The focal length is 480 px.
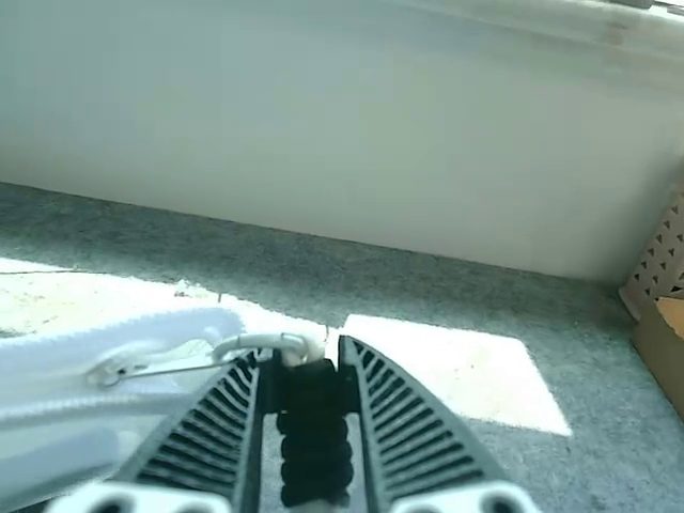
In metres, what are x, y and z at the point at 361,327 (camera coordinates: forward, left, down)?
(0.400, -0.006, 0.059)

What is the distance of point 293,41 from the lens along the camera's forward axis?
1.333 ft

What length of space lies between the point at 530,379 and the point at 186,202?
368 millimetres

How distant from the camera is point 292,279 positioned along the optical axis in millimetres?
437

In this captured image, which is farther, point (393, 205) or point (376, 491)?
point (393, 205)

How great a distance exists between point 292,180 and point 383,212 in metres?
0.101

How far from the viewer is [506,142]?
1.528ft

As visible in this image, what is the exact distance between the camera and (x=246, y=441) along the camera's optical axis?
91mm

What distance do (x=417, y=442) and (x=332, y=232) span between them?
1.453ft

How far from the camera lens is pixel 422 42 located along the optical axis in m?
0.409

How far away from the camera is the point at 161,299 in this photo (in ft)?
1.283

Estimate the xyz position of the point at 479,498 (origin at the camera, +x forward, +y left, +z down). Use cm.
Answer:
(7.5, -1.9, 3.8)

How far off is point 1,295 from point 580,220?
0.538 m

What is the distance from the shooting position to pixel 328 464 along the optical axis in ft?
0.380

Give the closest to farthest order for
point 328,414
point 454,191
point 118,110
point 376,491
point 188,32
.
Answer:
point 376,491 → point 328,414 → point 188,32 → point 118,110 → point 454,191

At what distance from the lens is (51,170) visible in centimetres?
47.3

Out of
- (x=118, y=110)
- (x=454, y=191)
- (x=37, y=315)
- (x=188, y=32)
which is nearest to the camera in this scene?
(x=37, y=315)

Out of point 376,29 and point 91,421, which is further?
point 376,29

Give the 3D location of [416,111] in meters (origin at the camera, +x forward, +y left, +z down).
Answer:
(0.446, -0.057, -0.135)

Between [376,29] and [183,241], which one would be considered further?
[183,241]

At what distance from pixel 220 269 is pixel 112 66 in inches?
7.66

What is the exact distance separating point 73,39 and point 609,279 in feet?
1.884

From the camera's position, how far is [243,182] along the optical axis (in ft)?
1.599
